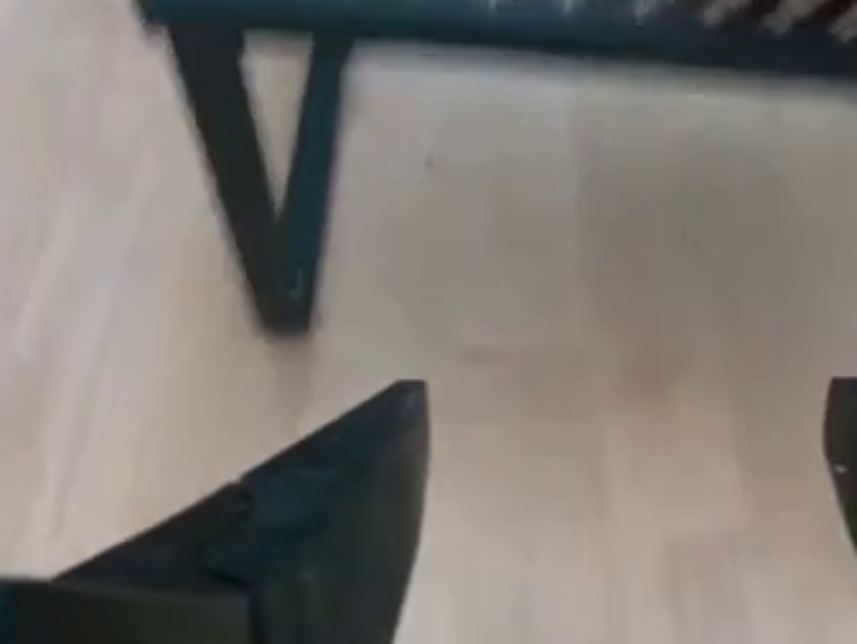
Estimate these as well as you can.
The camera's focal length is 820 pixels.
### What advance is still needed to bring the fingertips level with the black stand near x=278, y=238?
About 122 millimeters.

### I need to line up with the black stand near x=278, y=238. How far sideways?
Left: 86 millimeters.

